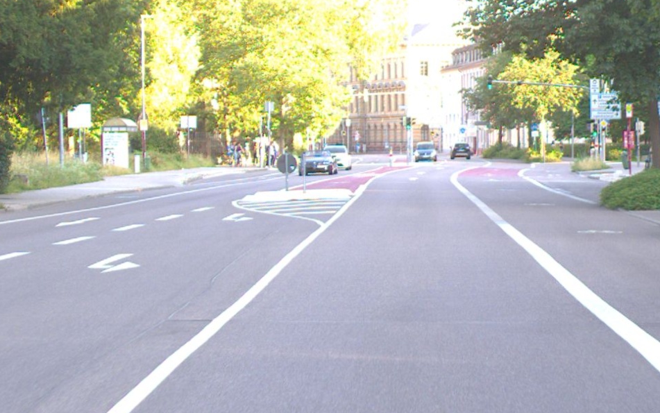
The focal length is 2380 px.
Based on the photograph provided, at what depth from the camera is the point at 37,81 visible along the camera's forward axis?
7616cm

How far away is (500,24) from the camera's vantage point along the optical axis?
5962 cm

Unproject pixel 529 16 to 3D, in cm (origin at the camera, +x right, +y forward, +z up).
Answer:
(489, 5807, 463)

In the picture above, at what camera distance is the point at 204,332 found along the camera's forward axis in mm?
18267

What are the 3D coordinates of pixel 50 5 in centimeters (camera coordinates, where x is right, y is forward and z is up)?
(-841, 7192, 602)

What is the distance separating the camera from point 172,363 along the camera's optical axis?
1562 cm

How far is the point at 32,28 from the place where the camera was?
71.0 meters

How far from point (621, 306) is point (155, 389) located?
8345 mm

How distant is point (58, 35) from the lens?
234 ft

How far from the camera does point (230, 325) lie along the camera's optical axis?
1909cm

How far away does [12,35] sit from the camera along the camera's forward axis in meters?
72.3

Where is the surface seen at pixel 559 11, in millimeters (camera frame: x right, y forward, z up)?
(5674, 58622, 4799)

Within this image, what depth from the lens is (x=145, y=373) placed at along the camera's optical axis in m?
15.1
